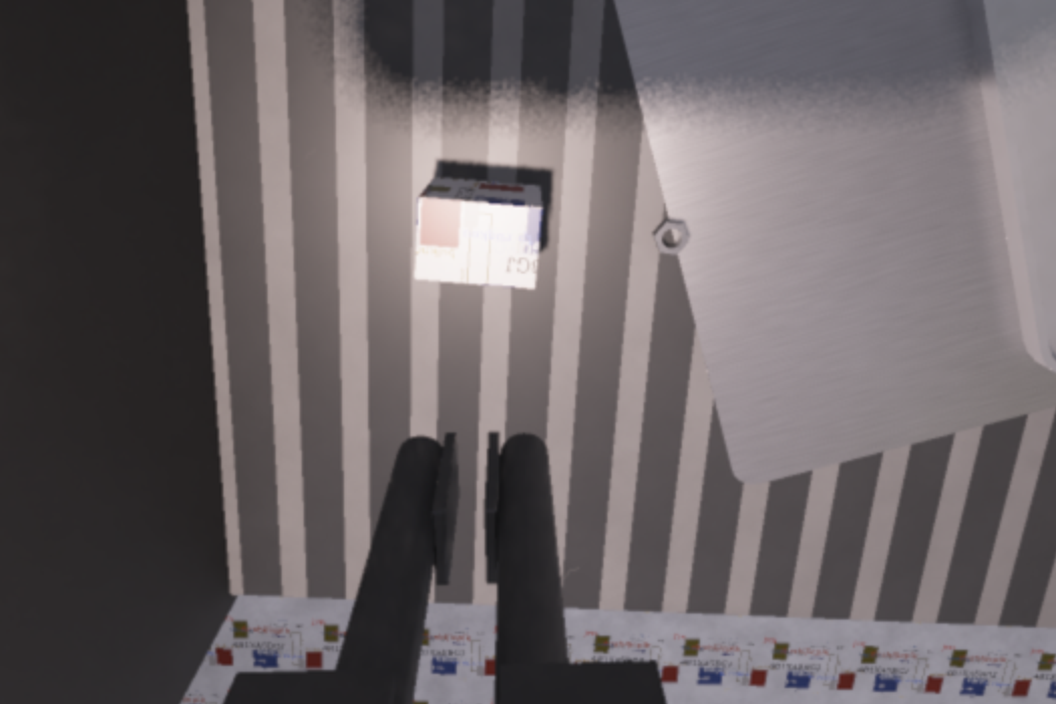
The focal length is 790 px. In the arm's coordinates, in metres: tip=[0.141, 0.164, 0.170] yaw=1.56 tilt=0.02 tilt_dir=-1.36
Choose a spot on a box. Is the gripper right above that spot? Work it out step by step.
Box: pixel (477, 232)
Where the gripper would land: (504, 225)
Error right in the image ≈ -0.015 m
Error up in the image ≈ -0.004 m
Image right, in the arm's axes = (cos(yaw), sin(yaw)) = (cos(1.56), sin(1.56)) = (0.011, 1.000)
Image up, in the arm's axes = (-sin(yaw), cos(yaw)) = (-1.000, 0.011)
Move = error right × image right + error up × image up = -0.015 × (0.011, 1.000) + (-0.004) × (-1.000, 0.011) = (0.004, -0.015) m
Target = tip + move = (0.141, 0.164) + (0.004, -0.015) = (0.145, 0.149) m
Length of the move = √(0.004² + (-0.015)²) = 0.016 m
Lined up (within 0.02 m)? 0.016 < 0.02, so yes
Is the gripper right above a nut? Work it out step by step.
Nut: pixel (674, 246)
Where the gripper would land: (504, 225)
Error right in the image ≈ 0.104 m
Error up in the image ≈ -0.029 m
Image right, in the arm's axes = (cos(yaw), sin(yaw)) = (cos(1.56), sin(1.56)) = (0.011, 1.000)
Image up, in the arm's axes = (-sin(yaw), cos(yaw)) = (-1.000, 0.011)
Move = error right × image right + error up × image up = 0.104 × (0.011, 1.000) + (-0.029) × (-1.000, 0.011) = (0.030, 0.104) m
Target = tip + move = (0.141, 0.164) + (0.030, 0.104) = (0.171, 0.268) m
Length of the move = √(0.030² + 0.104²) = 0.108 m
Lined up (within 0.02 m)? 0.108 ≥ 0.02, so no
